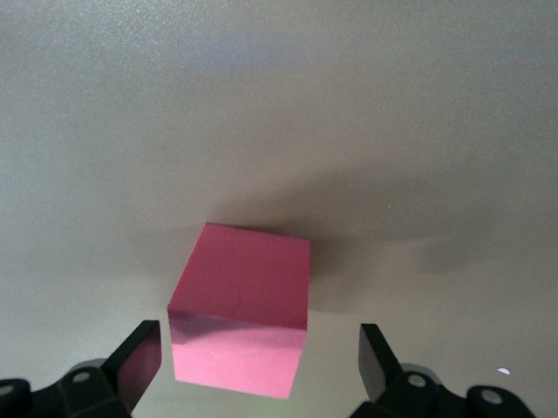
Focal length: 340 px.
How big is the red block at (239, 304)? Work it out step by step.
Real size: about 8.1 cm
Edges: (225, 388), (252, 230)
Apparent size = sqrt((252 - 225)^2 + (388 - 230)^2) = 160 px
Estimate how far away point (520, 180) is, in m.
0.16
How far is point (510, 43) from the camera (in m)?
0.13
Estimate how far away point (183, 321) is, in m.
0.14
